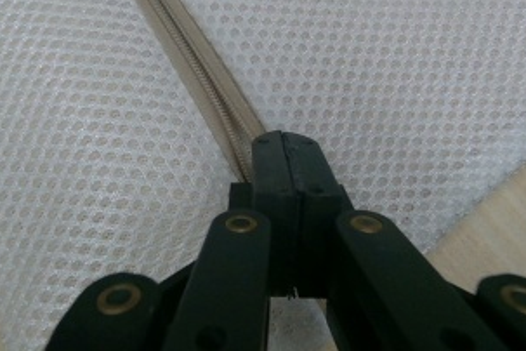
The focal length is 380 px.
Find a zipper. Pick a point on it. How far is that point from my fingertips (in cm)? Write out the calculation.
Where the fingertips would meet: at (279, 164), depth ≈ 11.2 cm
Zipper: at (177, 30), depth ≈ 12.1 cm
Ahead = object depth - fingertip depth = 12.1 - 11.2 = 0.9 cm
Right of the fingertips ≈ -3.2 cm
Down from the fingertips ≈ -4.2 cm
Total distance = sqrt(ahead^2 + right^2 + down^2) = sqrt(0.9^2 + (-3.2)^2 + (-4.2)^2) = 5.4 cm
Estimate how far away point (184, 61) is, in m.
0.119
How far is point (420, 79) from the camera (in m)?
0.118
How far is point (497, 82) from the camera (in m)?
0.117
